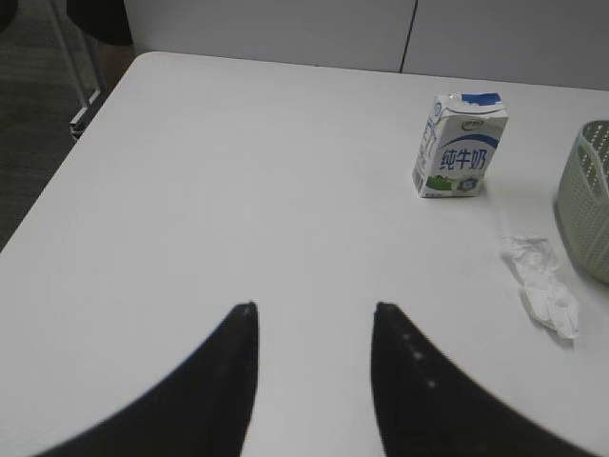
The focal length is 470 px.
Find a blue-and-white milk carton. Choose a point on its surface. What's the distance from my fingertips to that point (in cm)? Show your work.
Where the fingertips would meet: at (316, 341), depth ≈ 12.0 cm
Blue-and-white milk carton: at (459, 145), depth ≈ 46.8 cm
Ahead = object depth − fingertip depth = 46.8 − 12.0 = 34.8 cm
Right of the fingertips ≈ 14.9 cm
Down from the fingertips ≈ -10.2 cm
Distance = √(ahead² + right² + down²) = √(34.8² + 14.9² + (-10.2)²) = 39.2 cm
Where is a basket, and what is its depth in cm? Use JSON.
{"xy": [587, 209], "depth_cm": 42.5}
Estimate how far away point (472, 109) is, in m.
0.451
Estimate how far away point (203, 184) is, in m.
0.517
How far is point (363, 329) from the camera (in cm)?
40.1
